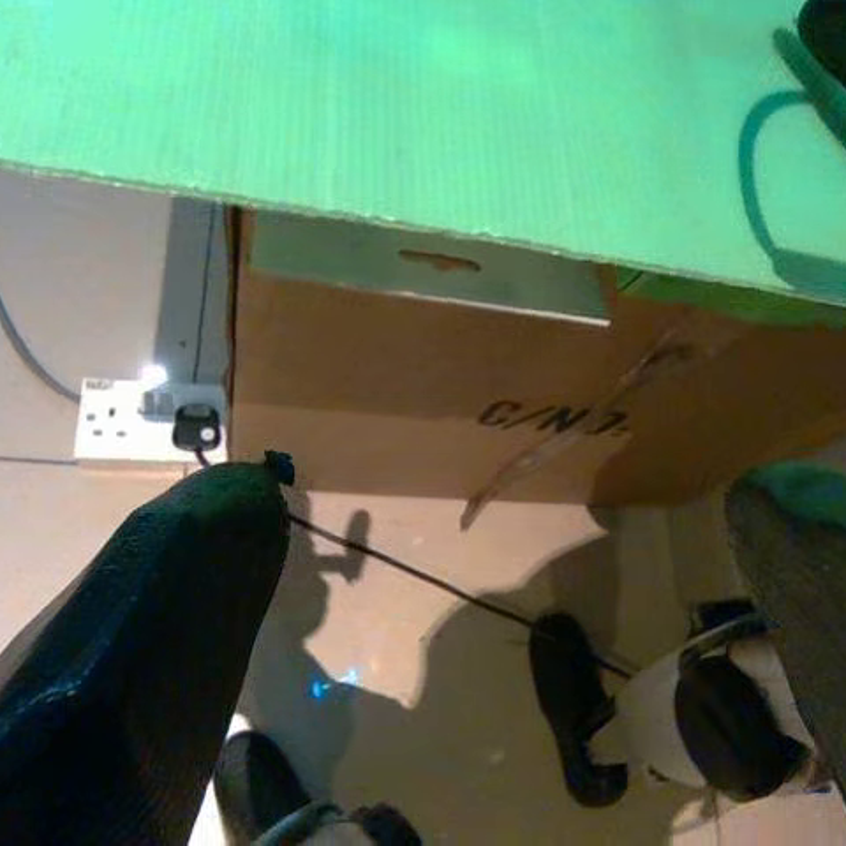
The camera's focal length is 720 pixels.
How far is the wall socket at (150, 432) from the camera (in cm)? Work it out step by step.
Real size ≈ 7.6 cm
Endpoints: (150, 467), (152, 388)
Apparent size = √((152 − 150)² + (467 − 388)²) = 79 px
Distance from the camera = focal length × real size ÷ apparent size = 720 × 7.6 ÷ 79 = 69.3 cm
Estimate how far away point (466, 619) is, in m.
0.75
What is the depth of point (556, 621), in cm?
78.0
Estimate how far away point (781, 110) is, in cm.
23.9
